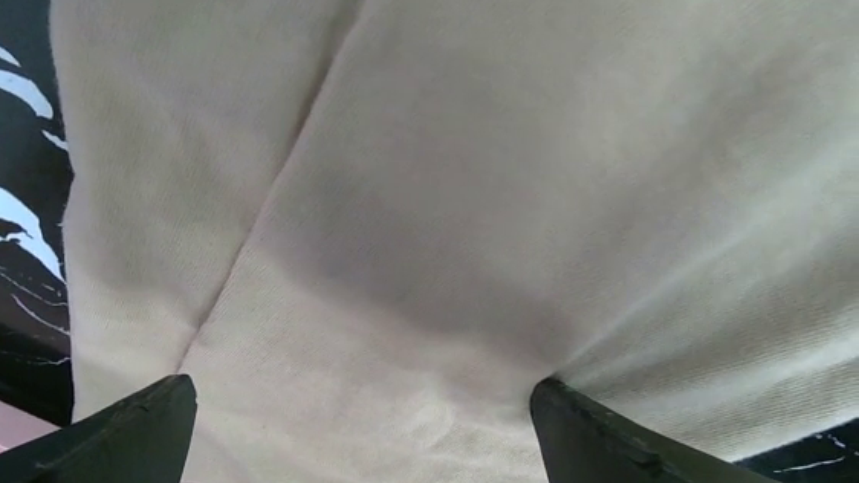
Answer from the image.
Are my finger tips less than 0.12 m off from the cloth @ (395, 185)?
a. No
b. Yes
b

